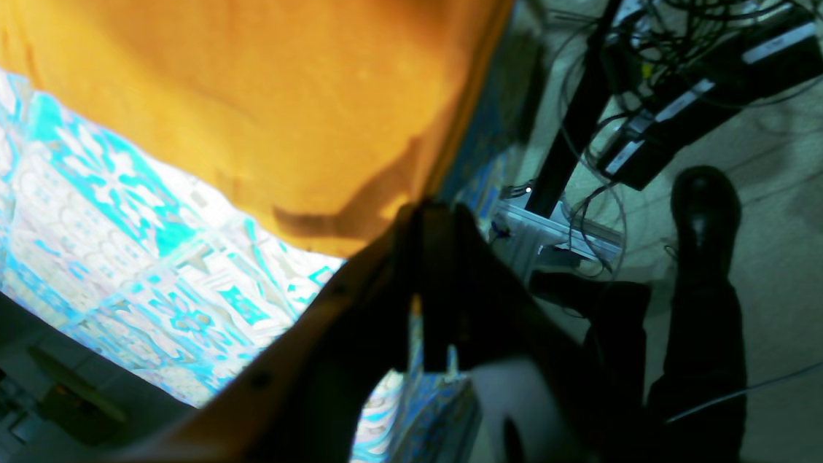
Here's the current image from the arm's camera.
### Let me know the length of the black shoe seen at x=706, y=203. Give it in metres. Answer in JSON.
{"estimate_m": 0.206}

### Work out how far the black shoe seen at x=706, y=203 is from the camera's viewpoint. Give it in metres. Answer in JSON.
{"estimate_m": 0.748}

